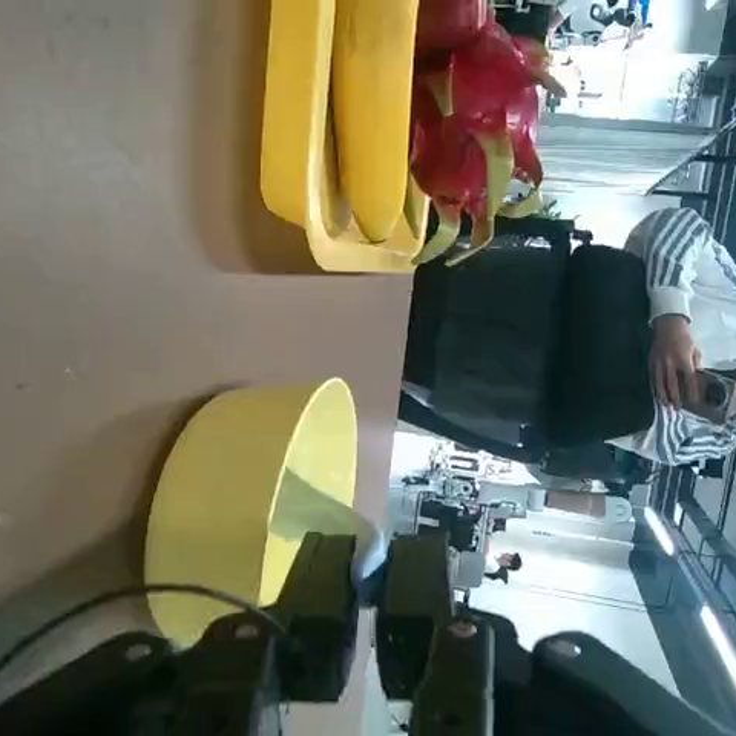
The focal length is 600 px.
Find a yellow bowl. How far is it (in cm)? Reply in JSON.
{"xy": [252, 437], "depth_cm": 19.2}
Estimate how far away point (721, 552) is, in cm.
597.7
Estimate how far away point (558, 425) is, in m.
1.13
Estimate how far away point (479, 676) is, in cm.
9.1
